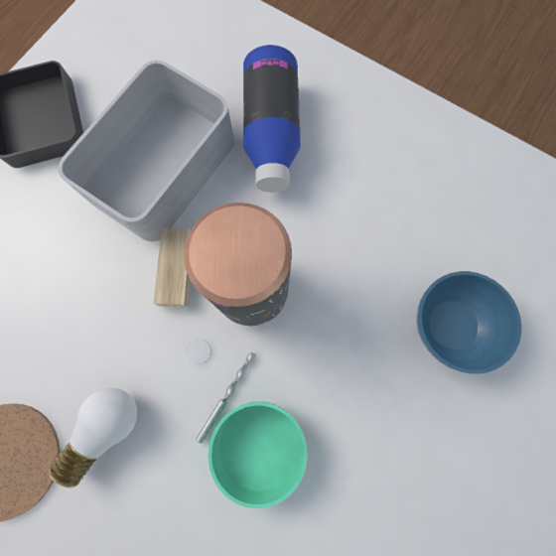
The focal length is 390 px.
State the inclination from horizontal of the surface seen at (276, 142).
30 deg
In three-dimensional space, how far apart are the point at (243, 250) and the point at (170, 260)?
5 inches
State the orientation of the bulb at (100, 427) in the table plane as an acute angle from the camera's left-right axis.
56 deg
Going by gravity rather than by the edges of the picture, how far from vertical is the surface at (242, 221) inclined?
90 deg
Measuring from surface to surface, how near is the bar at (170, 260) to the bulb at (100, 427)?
3 inches
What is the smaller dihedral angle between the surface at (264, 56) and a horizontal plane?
11 deg
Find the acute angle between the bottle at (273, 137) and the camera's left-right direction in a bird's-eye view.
89 deg
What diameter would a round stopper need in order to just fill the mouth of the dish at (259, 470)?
3 inches
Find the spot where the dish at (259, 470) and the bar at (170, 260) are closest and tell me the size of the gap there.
4 inches
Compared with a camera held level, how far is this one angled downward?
77 deg
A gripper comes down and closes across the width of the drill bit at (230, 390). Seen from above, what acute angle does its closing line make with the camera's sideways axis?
33 deg
